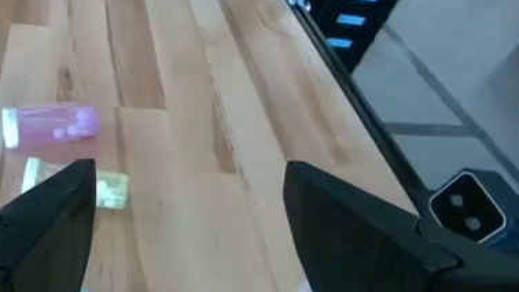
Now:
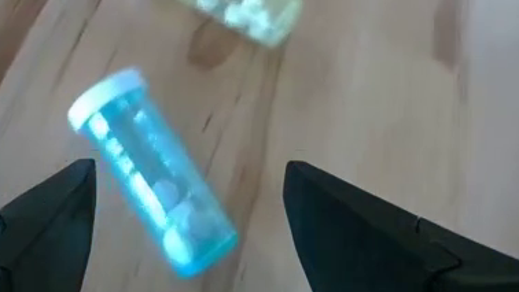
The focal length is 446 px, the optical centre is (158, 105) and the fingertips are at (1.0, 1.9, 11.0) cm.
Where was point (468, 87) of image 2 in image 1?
[247, 178]
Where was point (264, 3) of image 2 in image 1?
[107, 184]
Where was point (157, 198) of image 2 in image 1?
out of view
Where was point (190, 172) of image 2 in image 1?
out of view
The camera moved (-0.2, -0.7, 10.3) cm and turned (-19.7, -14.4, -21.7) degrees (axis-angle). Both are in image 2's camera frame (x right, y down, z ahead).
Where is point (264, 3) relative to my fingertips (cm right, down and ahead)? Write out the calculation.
Match in image 1: (107, 184)
Lens distortion: small
Without the rotation = (107, 184) rotated by (19.7, 14.4, 21.7) degrees = (222, 29)
Disparity in x = 222 − 264 = -42 px
Pixels from centre = 222 − 158 = 64 px
Depth = (focal length × move right − pixels from centre × move ahead) ÷ disparity = (446 × (-0.2) − 64 × 10.3) ÷ (-42) = (-89.2 − 659.2) ÷ (-42) = -748.4 ÷ (-42) = 17.8 cm
Right of the camera = (x − centre x) × depth ÷ focal length = (264 − 158) × 17.8 ÷ 446 = 4.2 cm
Down from the camera = (y − centre y) × depth ÷ focal length = (3 − 105) × 17.8 ÷ 446 = -4.1 cm
From the fingertips = (right, down, depth) − fingertips = (4.2, -4.1, 17.8) − (1.0, 1.9, 11.0) = (3.2, -6.0, 6.8) cm
Would the fingertips close on that exact spot? no
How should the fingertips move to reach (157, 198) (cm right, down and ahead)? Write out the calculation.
Match in image 1: out of view, so can't triangulate
Estimated depth ≈ 13.8 cm
Right of the camera = (x − centre x) × depth ÷ focal length = (157 − 158) × 13.8 ÷ 446 = 0.0 cm
Down from the camera = (y − centre y) × depth ÷ focal length = (198 − 105) × 13.8 ÷ 446 = 2.9 cm
From the fingertips = (right, down, depth) − fingertips = (0.0, 2.9, 13.8) − (1.0, 1.9, 11.0) = (-1.0, 1.0, 2.8) cm
Would the fingertips close on that exact spot? no
